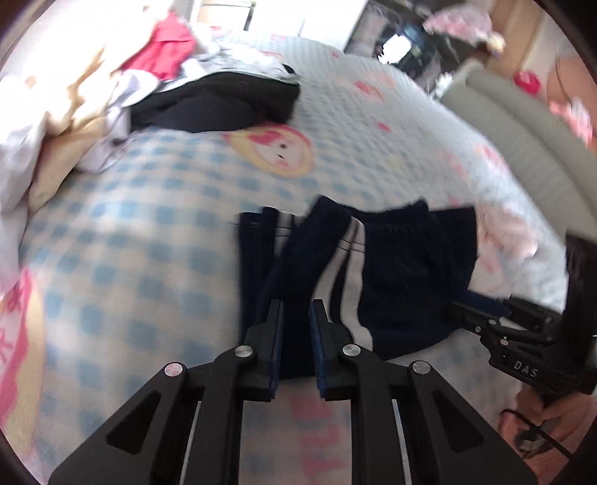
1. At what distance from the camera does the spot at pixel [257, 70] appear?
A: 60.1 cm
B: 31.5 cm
B: 31.5 cm
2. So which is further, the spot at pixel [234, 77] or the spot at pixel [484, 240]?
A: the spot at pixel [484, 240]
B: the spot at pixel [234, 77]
A: the spot at pixel [484, 240]
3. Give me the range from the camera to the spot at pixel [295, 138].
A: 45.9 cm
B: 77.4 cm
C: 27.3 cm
C: 27.3 cm
